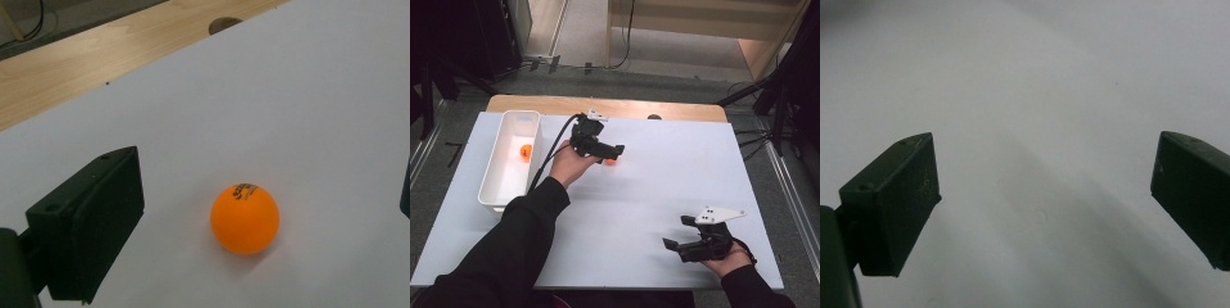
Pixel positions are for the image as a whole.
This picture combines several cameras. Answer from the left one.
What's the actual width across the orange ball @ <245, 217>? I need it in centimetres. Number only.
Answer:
3.9
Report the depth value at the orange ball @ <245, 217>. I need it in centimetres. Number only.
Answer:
14.9
